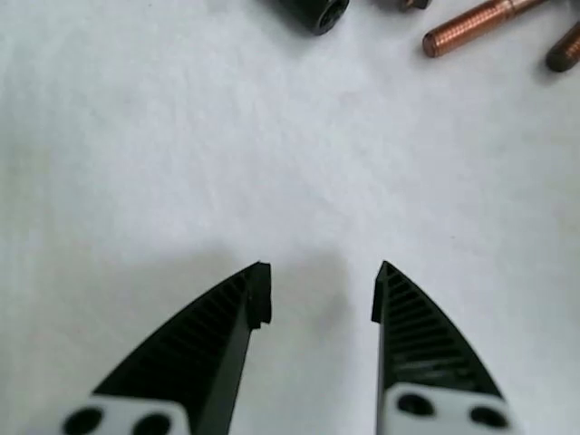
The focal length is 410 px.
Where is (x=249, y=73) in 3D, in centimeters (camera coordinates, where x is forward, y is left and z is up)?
(15.1, 1.5, 5.3)

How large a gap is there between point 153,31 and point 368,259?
11.7 centimetres

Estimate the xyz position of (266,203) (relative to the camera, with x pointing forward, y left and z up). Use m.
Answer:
(0.143, 0.008, 0.005)

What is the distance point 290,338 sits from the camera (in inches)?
5.36

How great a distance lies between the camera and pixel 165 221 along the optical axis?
14.5cm

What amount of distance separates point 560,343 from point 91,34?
198mm

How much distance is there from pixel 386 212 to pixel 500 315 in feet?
0.16

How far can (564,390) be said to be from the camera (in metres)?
0.13

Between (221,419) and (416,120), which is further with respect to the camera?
(416,120)

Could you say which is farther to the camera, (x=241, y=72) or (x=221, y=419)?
(x=241, y=72)

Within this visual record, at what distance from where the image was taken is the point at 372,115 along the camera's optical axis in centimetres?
14.6

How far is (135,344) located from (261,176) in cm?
7.2

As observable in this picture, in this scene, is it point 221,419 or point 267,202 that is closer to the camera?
point 221,419

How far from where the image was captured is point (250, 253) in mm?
141

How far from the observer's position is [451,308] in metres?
0.13

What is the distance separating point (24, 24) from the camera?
16.0cm

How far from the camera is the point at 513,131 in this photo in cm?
14.2

